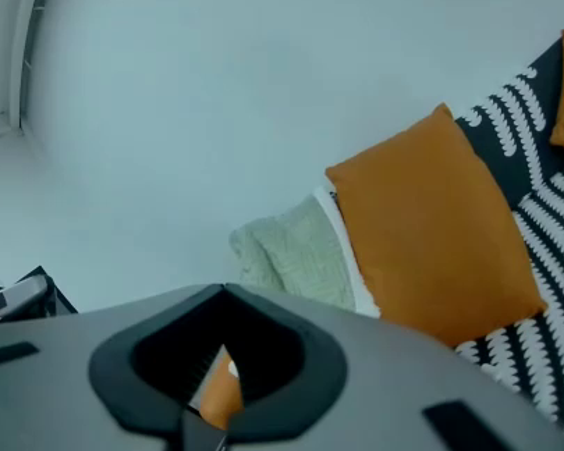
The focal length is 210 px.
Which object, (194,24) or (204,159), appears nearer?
(194,24)

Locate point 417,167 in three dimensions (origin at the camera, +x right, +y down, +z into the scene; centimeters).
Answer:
(30.4, -11.3, 44.0)

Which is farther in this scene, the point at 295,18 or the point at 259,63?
the point at 259,63

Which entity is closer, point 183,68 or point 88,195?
point 183,68

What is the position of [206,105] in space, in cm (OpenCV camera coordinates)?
(-24.7, -41.8, 61.5)

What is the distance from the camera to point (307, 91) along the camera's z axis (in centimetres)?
53.9

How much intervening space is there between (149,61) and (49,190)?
1.408 meters

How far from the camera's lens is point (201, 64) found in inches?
20.98

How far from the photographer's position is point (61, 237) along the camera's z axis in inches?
39.25

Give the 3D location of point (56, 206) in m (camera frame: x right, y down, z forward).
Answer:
(-1.651, -0.057, 0.994)

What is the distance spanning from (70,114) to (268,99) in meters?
1.252

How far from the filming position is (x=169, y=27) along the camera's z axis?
0.455 m

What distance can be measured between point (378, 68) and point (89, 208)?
1834 mm

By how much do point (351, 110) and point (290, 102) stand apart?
0.180 metres

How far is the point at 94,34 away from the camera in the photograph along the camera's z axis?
45.9cm

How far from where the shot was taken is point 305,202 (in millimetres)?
624

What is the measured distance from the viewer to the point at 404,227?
45.2 cm

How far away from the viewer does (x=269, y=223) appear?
638mm

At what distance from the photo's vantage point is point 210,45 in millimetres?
489

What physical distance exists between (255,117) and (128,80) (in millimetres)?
617

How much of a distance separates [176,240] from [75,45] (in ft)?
4.120
